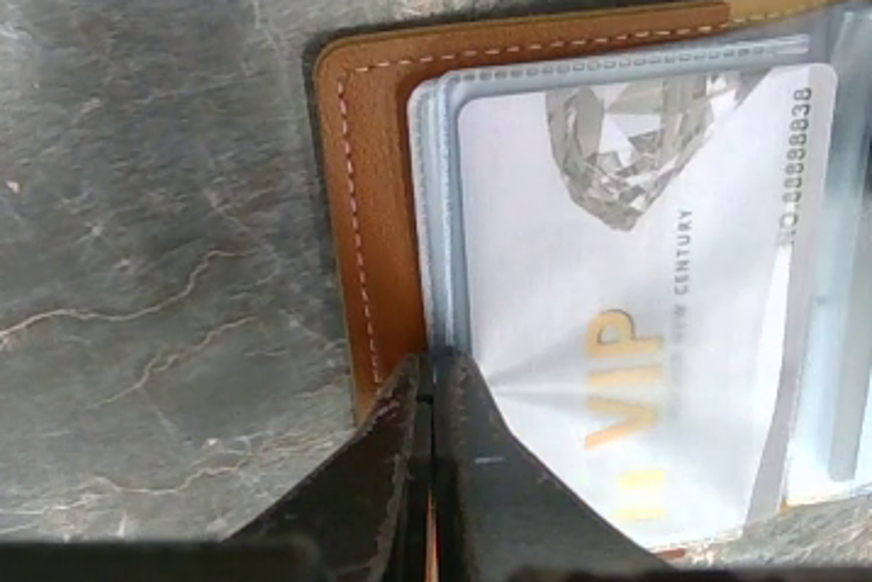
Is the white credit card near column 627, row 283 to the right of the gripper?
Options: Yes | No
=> Yes
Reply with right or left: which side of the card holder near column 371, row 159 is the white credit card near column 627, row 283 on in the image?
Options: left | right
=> right
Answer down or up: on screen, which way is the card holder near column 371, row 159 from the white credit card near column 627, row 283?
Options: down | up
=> up
